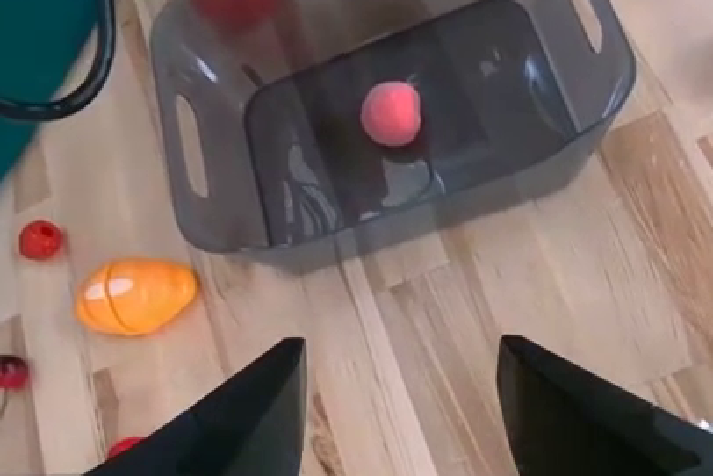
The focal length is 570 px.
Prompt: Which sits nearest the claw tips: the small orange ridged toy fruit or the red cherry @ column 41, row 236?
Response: small orange ridged toy fruit

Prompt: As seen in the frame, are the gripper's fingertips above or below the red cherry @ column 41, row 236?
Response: below

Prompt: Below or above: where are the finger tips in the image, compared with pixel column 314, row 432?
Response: above

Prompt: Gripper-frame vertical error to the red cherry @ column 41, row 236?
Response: down by 5.2 cm

